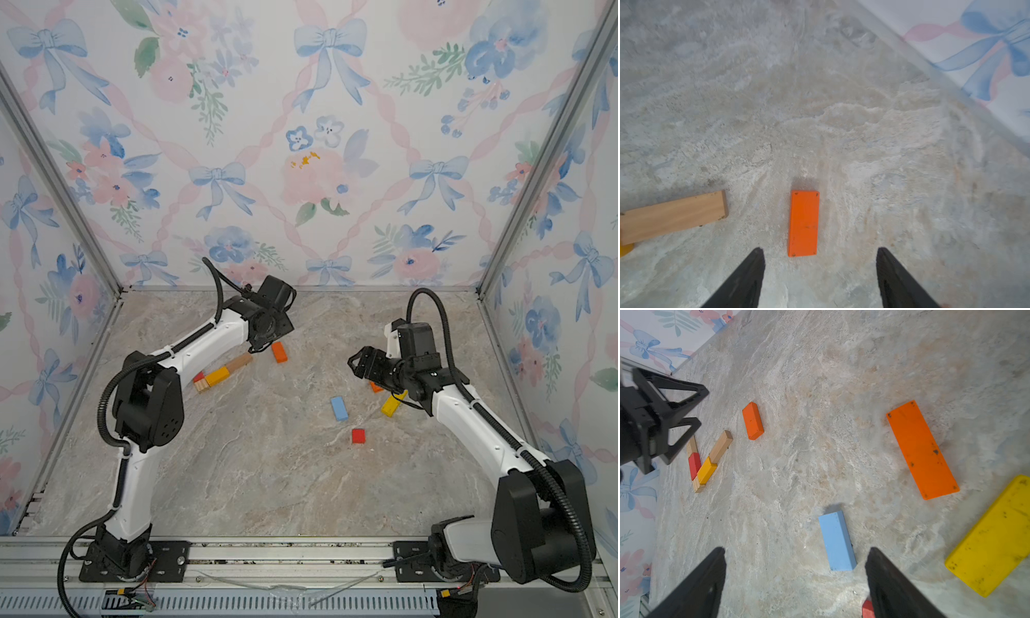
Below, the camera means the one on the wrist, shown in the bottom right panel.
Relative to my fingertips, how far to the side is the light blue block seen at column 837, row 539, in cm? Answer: right: 5 cm
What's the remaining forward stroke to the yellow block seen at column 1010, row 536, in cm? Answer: 4 cm
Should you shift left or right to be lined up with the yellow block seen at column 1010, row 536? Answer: right
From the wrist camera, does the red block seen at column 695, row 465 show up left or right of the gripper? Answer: left
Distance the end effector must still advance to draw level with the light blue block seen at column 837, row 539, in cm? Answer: 9 cm
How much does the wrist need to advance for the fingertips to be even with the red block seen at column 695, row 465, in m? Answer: 0.33 m
